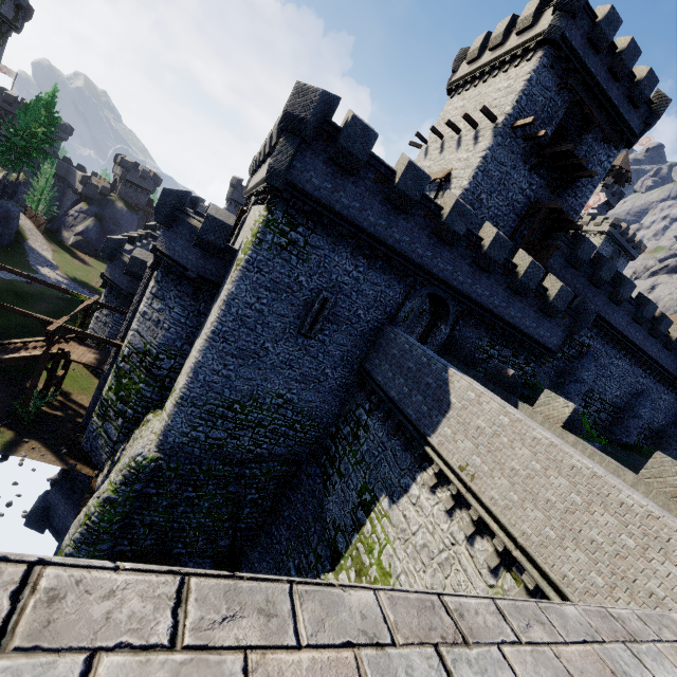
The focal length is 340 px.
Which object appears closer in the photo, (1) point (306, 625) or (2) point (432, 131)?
(1) point (306, 625)

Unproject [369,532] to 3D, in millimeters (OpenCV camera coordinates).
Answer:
(1253, 7795, 13594)

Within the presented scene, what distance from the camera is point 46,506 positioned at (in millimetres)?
21609

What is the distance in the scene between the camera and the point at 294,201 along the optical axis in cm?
1462

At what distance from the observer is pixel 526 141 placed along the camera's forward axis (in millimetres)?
21672

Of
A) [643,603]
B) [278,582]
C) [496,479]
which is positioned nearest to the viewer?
[278,582]

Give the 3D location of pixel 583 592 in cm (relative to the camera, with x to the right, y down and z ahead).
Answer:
(512, 532, 707)

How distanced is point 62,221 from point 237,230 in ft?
185

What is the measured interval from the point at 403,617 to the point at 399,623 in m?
0.04

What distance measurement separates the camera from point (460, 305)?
19.1 metres

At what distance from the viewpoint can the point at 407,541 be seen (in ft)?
39.0

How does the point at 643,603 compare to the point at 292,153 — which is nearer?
the point at 643,603

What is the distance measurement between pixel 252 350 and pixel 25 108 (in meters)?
50.8

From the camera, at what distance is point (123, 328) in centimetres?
2177

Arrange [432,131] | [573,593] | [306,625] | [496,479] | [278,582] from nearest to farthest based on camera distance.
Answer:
[306,625] < [278,582] < [573,593] < [496,479] < [432,131]

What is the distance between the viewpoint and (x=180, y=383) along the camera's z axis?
54.1ft

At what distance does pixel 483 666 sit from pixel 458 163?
88.7 ft

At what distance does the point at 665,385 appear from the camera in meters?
33.2

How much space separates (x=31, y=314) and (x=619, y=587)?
87.1 feet

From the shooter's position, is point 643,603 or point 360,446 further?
point 360,446

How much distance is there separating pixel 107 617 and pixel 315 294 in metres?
15.7

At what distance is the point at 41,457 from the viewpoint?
1925 centimetres

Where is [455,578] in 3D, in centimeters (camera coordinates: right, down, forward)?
(345, 706, 998)
